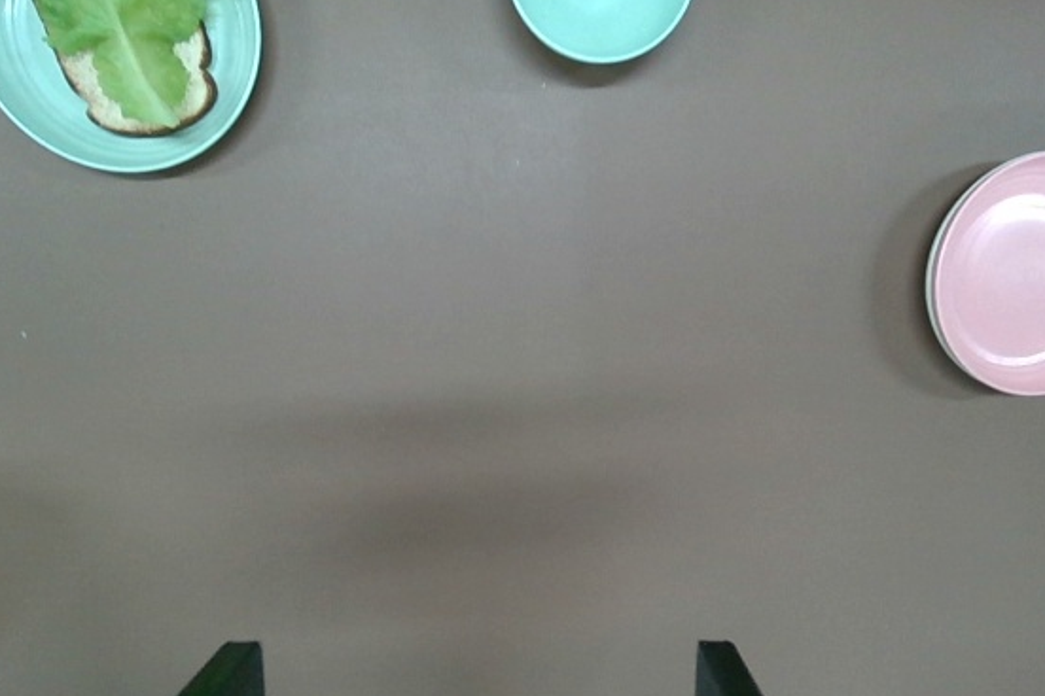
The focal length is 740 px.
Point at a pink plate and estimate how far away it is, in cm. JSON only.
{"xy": [1036, 273], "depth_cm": 60.9}
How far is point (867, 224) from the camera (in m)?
0.601
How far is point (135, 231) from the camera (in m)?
0.559
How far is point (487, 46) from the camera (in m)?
0.553
